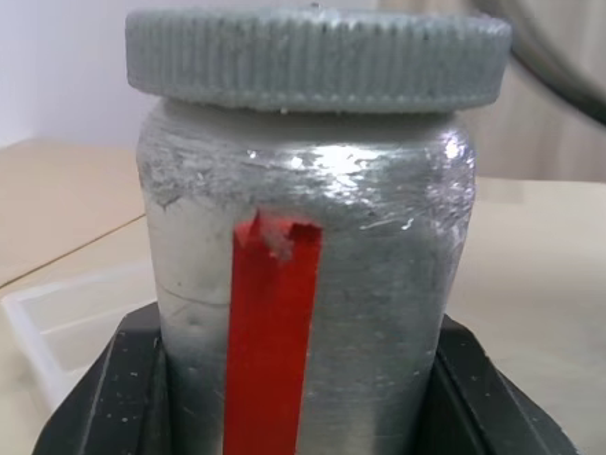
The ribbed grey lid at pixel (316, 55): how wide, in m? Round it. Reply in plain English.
The width of the ribbed grey lid at pixel (316, 55) is 0.01 m.

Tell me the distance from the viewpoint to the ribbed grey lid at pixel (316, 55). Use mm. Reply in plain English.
In this image, the depth of the ribbed grey lid at pixel (316, 55) is roughly 54 mm.

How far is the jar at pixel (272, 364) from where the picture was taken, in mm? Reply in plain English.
Seen from the camera, the jar at pixel (272, 364) lies at a depth of 61 mm.

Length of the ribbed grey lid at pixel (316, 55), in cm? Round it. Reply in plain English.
Judging from the image, the ribbed grey lid at pixel (316, 55) is about 5 cm long.

